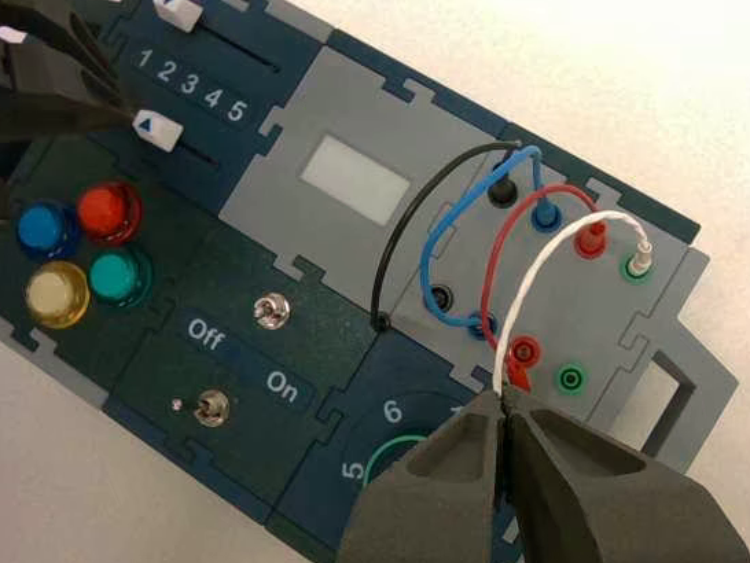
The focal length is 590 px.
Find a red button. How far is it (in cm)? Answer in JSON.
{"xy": [109, 203], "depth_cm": 27.8}
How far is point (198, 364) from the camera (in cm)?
27.6
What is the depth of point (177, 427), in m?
0.275
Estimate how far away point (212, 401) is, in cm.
27.3
